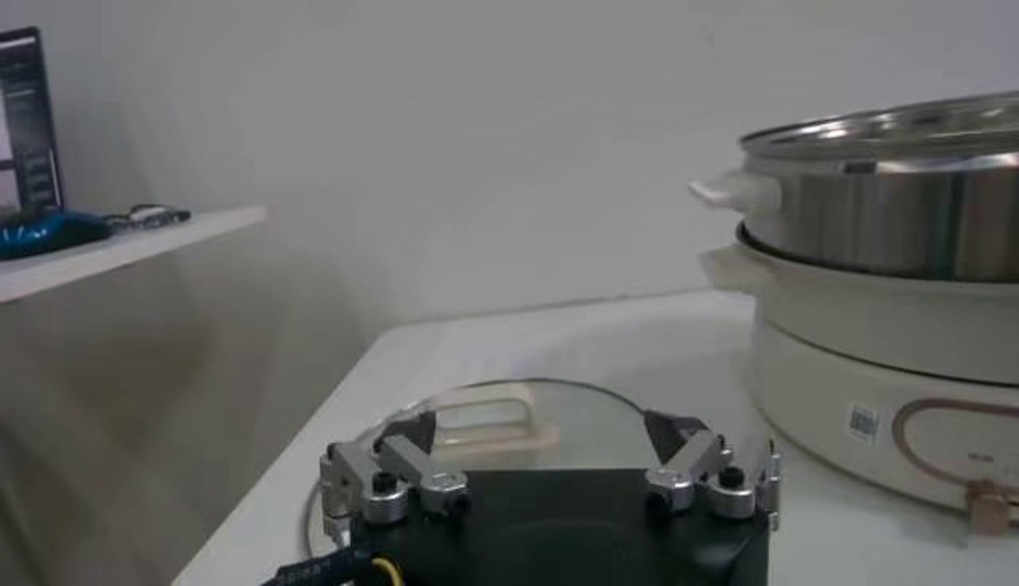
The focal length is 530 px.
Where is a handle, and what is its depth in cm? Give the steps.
Location: (744, 191)
Edges: (690, 192), (780, 192)
Span in pixels = 780 - 690 = 90 px
Real span ~ 5.8 cm
Distance = focal length * real span / span in pixels = 530 * 5.8 / 90 = 34.2 cm
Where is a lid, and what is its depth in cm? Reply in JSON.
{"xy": [921, 139], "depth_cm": 25.0}
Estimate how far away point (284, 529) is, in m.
0.39
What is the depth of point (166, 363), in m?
0.85
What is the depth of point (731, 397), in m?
0.47
